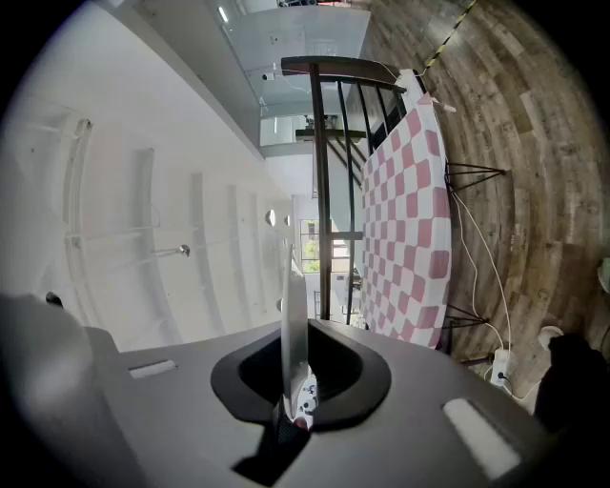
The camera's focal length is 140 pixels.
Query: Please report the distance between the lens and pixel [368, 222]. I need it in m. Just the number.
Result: 0.81
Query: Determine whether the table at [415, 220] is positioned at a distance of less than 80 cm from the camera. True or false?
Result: true
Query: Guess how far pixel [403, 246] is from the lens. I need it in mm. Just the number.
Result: 479
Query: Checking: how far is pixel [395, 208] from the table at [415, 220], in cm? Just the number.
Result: 13
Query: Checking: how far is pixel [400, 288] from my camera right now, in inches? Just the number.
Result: 19
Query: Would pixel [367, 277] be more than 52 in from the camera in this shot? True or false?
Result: false
